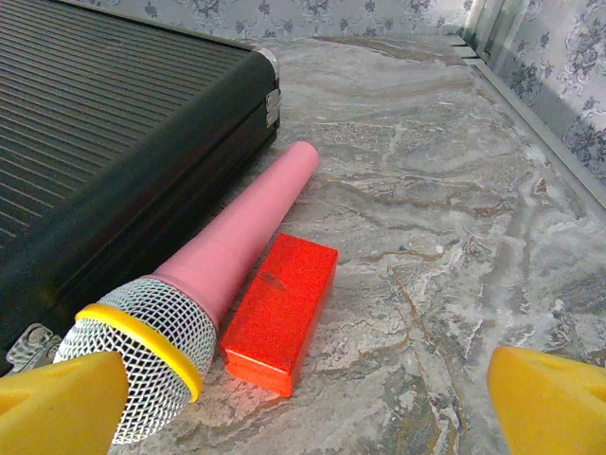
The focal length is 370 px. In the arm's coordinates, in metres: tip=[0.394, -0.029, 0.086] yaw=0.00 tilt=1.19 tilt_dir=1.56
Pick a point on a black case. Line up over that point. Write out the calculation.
Black case: at (131, 118)
Where the gripper would land: (304, 437)
Error right in the picture: about -0.078 m
Error up in the picture: about 0.110 m
Picture right, in the arm's axes = (cos(yaw), sin(yaw)) = (cos(0.00), sin(0.00)) = (1.000, 0.000)
Picture up, in the arm's axes = (-sin(yaw), cos(yaw)) = (0.000, 1.000)
Move = error right * picture right + error up * picture up = -0.078 * (1.000, 0.000) + 0.110 * (0.000, 1.000) = (-0.078, 0.110) m
Goal = tip + move = (0.394, -0.029) + (-0.078, 0.110) = (0.316, 0.081) m
Distance to move = sqrt((-0.078)^2 + 0.110^2) = 0.135 m
Already lined up (within 0.02 m)? 0.135 >= 0.02, so no
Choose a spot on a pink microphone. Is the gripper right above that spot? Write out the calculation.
Pink microphone: at (161, 319)
Where the gripper would land: (304, 437)
Error right in the picture: about -0.049 m
Error up in the picture: about 0.025 m
Picture right, in the arm's axes = (cos(yaw), sin(yaw)) = (cos(0.00), sin(0.00)) = (1.000, 0.000)
Picture up, in the arm's axes = (-sin(yaw), cos(yaw)) = (0.000, 1.000)
Move = error right * picture right + error up * picture up = -0.049 * (1.000, 0.000) + 0.025 * (0.000, 1.000) = (-0.049, 0.025) m
Goal = tip + move = (0.394, -0.029) + (-0.049, 0.025) = (0.345, -0.004) m
Distance to move = sqrt((-0.049)^2 + 0.025^2) = 0.055 m
Lined up (within 0.02 m)? 0.055 >= 0.02, so no
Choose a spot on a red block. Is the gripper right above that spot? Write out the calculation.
Red block: at (263, 345)
Where the gripper would land: (304, 437)
Error right in the picture: about -0.016 m
Error up in the picture: about 0.023 m
Picture right, in the arm's axes = (cos(yaw), sin(yaw)) = (cos(0.00), sin(0.00)) = (1.000, 0.000)
Picture up, in the arm's axes = (-sin(yaw), cos(yaw)) = (0.000, 1.000)
Move = error right * picture right + error up * picture up = -0.016 * (1.000, 0.000) + 0.023 * (0.000, 1.000) = (-0.016, 0.023) m
Goal = tip + move = (0.394, -0.029) + (-0.016, 0.023) = (0.378, -0.006) m
Distance to move = sqrt((-0.016)^2 + 0.023^2) = 0.028 m
Lined up (within 0.02 m)? 0.028 >= 0.02, so no
